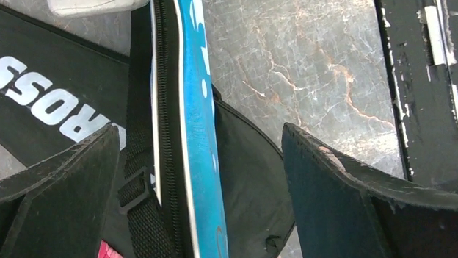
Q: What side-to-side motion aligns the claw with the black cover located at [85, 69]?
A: Left 15.0 cm.
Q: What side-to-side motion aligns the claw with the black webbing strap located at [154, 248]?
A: Left 2.1 cm.
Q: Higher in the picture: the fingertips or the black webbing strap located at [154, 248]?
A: The fingertips.
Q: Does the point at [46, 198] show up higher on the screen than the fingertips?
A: No.
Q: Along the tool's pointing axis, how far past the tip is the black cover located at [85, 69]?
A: 20.6 cm.
